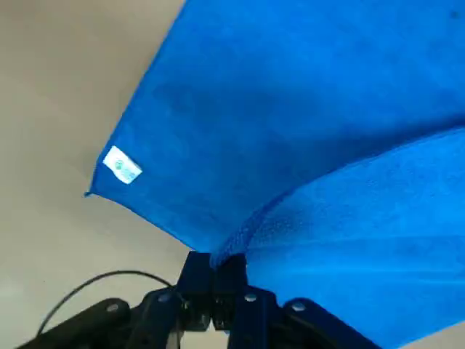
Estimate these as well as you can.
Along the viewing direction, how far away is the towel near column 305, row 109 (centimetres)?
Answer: I'd say 22.1 centimetres.
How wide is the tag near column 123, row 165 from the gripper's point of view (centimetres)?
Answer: Somewhere near 3.6 centimetres.
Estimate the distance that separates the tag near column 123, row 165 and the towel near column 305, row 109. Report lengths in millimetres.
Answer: Roughly 175 millimetres.
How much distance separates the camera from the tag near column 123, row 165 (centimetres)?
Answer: Its depth is about 26.9 centimetres.
